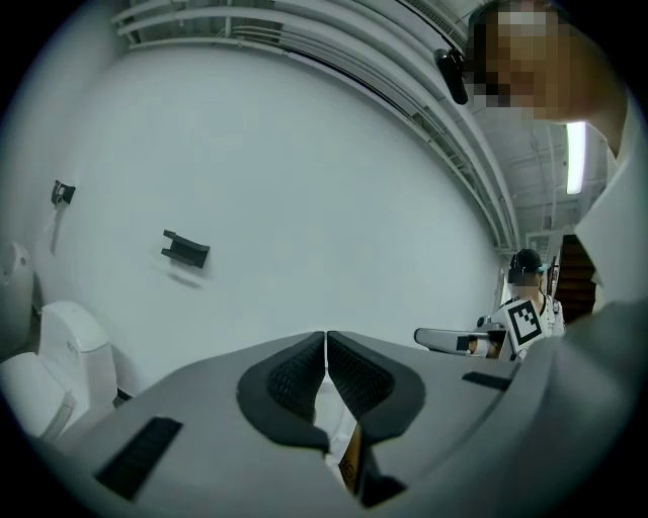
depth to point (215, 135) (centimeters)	50
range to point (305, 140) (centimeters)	67
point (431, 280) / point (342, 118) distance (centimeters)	128
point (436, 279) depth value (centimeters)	104
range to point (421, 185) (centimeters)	100
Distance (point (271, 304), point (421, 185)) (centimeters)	129
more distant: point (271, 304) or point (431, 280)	point (431, 280)
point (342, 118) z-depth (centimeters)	75
